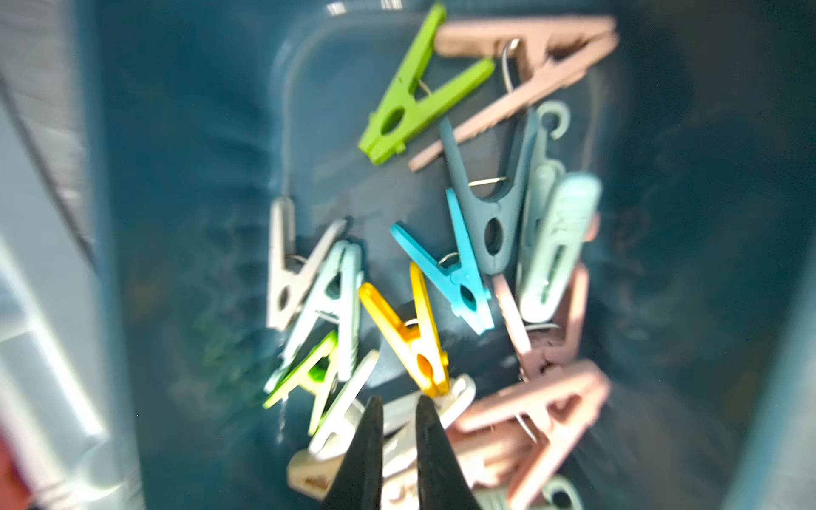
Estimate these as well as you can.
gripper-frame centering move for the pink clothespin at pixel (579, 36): Right: 5.9 centimeters and up: 10.5 centimeters
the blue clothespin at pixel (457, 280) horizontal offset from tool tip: Right: 2.2 centimeters
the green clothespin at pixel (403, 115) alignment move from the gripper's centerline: Right: 0.1 centimeters and up: 8.1 centimeters
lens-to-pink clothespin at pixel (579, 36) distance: 9.6 centimeters
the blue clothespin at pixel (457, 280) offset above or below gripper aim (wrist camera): Up: 2.7 centimeters
